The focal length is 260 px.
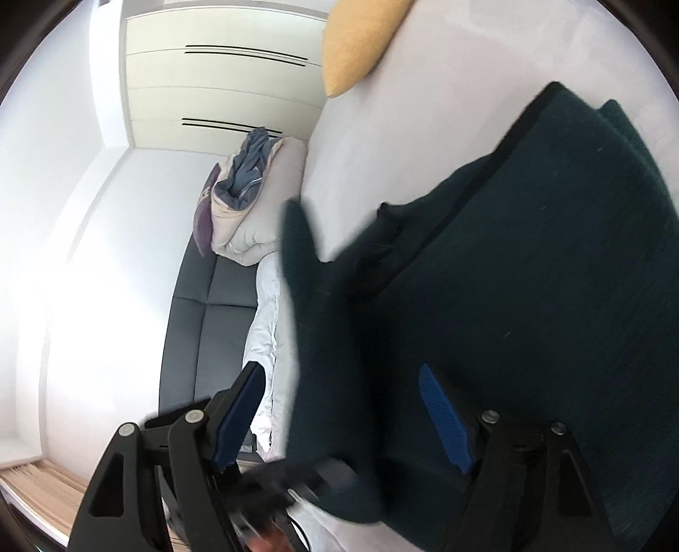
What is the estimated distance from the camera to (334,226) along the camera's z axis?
0.575m

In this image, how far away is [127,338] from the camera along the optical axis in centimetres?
141.5

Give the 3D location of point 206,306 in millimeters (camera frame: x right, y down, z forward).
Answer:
(-891, 88, 1529)

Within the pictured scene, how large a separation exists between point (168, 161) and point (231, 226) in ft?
5.379

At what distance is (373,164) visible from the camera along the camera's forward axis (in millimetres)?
404

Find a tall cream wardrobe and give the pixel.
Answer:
(221,81)

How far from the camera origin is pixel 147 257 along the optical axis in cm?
162.5

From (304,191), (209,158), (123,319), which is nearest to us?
(304,191)

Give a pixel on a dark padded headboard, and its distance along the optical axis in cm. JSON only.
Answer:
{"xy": [204, 314], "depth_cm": 150.5}

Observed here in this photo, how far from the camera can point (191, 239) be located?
1556mm

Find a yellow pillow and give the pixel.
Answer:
(357,47)

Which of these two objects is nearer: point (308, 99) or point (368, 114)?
point (368, 114)

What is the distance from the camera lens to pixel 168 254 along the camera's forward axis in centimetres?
170.6

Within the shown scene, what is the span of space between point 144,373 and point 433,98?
2096 millimetres

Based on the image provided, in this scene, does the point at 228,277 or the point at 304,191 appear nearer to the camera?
the point at 304,191

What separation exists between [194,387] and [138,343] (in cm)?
63.5

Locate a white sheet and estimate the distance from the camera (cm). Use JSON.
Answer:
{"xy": [408, 140], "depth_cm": 30.0}

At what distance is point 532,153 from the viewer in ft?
0.333

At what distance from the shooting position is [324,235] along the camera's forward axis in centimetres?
65.3

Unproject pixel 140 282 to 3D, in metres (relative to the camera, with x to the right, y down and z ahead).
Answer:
(-1.557, -0.082, 1.561)

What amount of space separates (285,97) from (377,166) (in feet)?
6.389
